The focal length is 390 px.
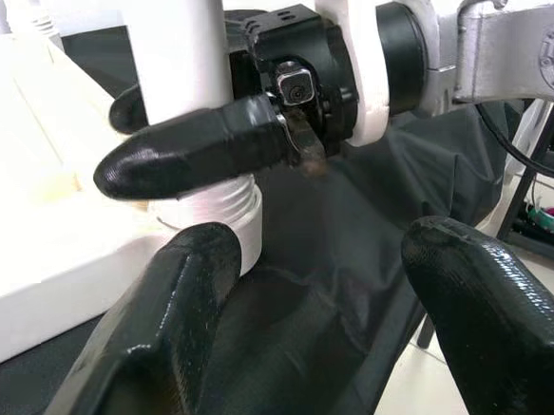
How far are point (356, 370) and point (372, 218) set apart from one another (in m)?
0.104

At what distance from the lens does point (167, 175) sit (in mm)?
125

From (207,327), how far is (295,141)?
0.256 ft

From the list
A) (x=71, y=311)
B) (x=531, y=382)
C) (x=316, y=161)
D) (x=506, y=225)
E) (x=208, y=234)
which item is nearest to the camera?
(x=531, y=382)

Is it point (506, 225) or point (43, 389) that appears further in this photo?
point (506, 225)

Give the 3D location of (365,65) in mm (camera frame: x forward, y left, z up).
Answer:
(133, -31, 50)

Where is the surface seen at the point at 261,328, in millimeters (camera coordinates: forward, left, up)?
(182, 7, -57)

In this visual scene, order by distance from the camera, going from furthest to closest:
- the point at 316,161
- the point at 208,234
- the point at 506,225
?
the point at 506,225 → the point at 316,161 → the point at 208,234

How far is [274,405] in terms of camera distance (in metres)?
0.155

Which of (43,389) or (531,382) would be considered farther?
(43,389)

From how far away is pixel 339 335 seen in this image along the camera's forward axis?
18.0 centimetres

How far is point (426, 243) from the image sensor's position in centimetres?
8.6

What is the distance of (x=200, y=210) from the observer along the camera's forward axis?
176mm

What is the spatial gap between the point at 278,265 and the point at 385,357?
0.073m

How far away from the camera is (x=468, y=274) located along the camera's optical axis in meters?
0.070

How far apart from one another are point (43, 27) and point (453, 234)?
0.497 meters

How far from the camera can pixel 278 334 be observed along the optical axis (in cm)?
17.9

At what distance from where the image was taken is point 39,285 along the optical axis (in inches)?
6.43

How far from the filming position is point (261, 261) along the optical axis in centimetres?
21.8

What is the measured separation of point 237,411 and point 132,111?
0.135 metres

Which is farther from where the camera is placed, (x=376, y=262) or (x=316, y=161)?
(x=376, y=262)

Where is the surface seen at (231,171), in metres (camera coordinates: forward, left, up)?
(0.134, 0.016, 0.012)

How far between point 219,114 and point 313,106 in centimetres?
3.5
